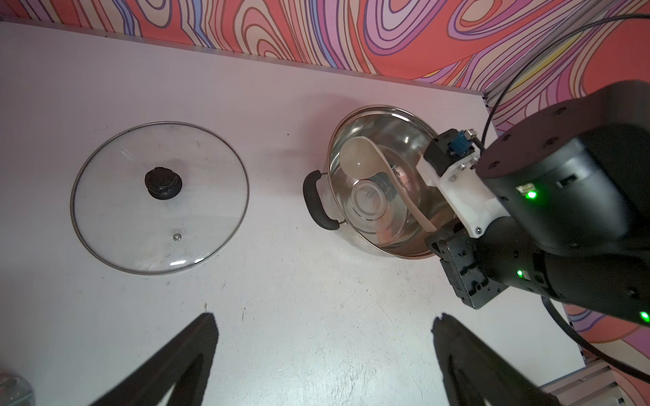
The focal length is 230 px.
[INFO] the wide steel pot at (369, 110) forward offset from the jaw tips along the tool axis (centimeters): 36.2
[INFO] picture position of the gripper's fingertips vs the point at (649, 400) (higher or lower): higher
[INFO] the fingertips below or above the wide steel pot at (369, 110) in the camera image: below
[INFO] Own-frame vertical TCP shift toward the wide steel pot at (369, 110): up
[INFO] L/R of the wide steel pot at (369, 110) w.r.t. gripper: right
